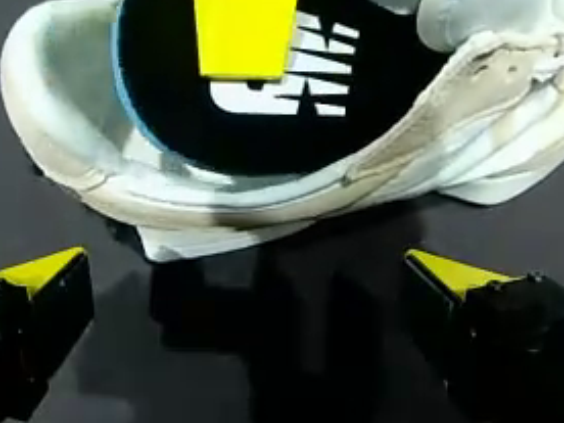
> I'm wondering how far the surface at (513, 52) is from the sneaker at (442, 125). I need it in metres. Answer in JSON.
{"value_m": 0.024}
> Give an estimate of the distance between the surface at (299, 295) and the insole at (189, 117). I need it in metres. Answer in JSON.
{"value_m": 0.111}
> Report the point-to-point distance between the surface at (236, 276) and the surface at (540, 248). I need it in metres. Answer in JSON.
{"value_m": 0.147}
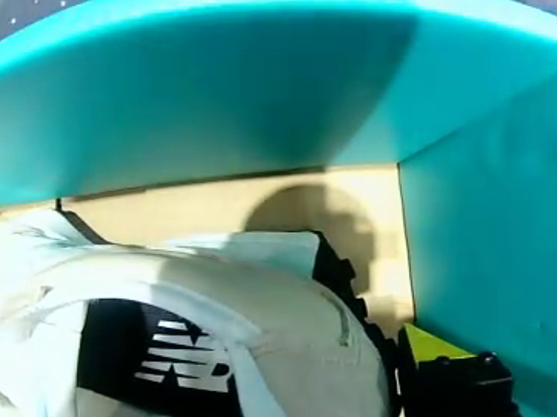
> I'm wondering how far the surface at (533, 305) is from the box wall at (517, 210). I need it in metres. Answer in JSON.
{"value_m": 0.030}
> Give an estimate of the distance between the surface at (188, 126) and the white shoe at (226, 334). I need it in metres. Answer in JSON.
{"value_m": 0.060}
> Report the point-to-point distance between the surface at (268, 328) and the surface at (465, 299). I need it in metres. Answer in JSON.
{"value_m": 0.089}
